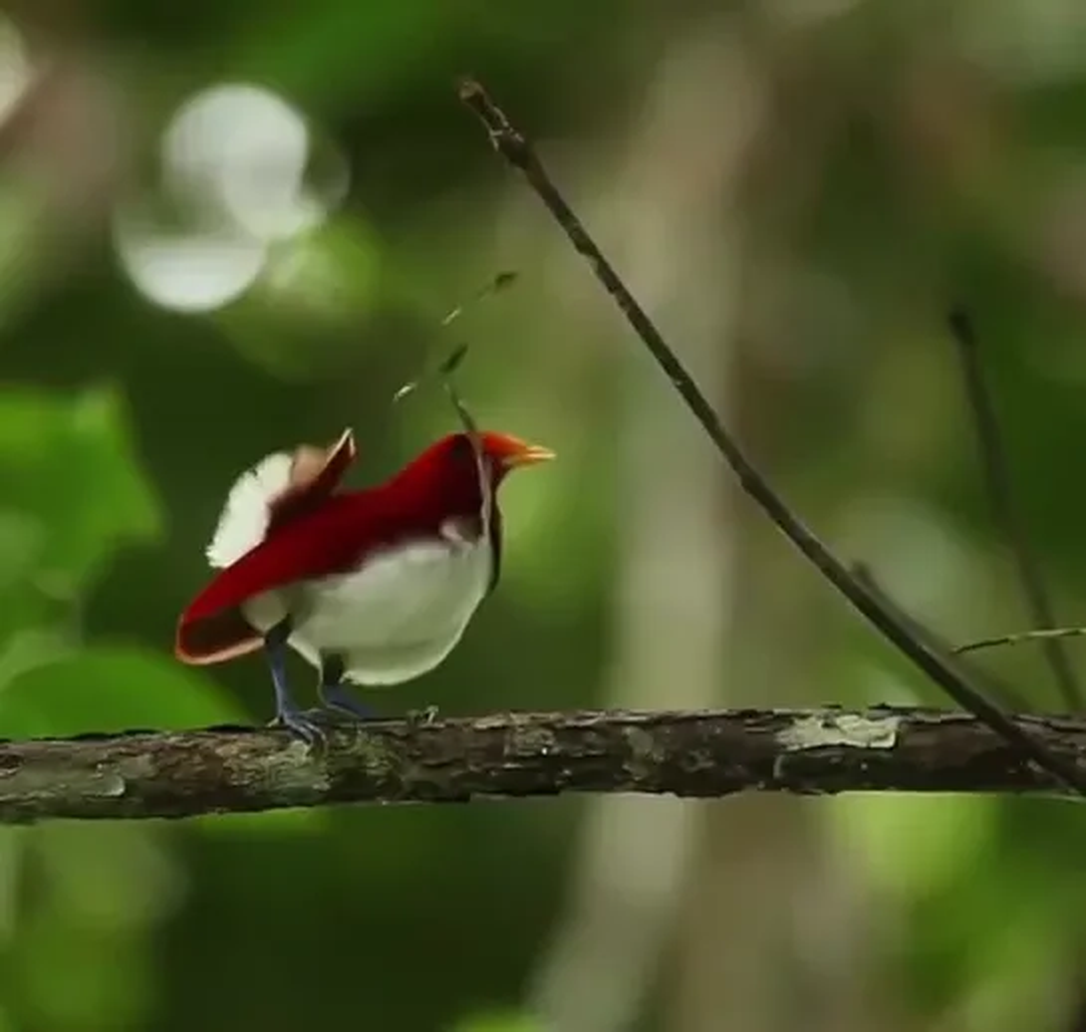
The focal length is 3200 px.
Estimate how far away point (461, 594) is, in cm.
123.5
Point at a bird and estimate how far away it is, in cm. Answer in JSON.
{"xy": [353, 568], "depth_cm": 124.4}
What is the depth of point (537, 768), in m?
1.226
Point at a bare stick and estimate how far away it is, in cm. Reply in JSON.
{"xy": [1009, 509], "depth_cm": 134.7}
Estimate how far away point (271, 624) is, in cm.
126.3
